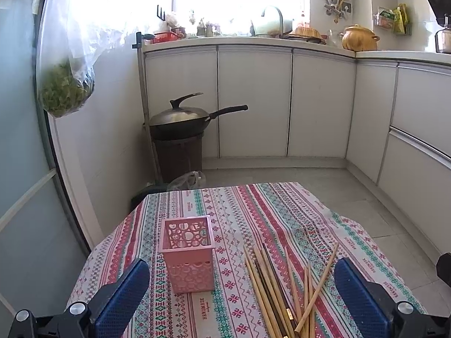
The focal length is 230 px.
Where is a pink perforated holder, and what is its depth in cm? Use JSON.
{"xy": [186, 239], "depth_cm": 36.7}
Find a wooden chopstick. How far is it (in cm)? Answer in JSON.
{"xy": [280, 304], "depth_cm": 31.8}
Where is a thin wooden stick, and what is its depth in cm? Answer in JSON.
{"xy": [328, 267], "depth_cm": 37.6}
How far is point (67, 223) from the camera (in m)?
0.383
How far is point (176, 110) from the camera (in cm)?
95.8
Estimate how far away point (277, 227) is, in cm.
47.8
